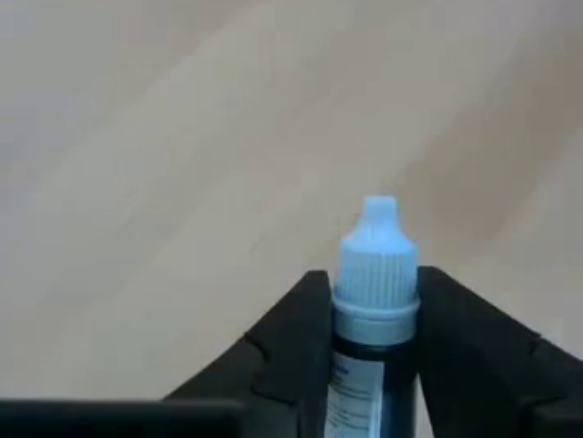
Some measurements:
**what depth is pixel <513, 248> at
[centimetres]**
21.6 centimetres

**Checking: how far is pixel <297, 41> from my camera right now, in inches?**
8.4 inches

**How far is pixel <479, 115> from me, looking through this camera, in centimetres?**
22.4 centimetres

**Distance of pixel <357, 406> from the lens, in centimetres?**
9.5 centimetres

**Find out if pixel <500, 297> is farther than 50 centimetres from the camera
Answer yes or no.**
No

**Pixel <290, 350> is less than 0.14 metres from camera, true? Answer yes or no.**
Yes

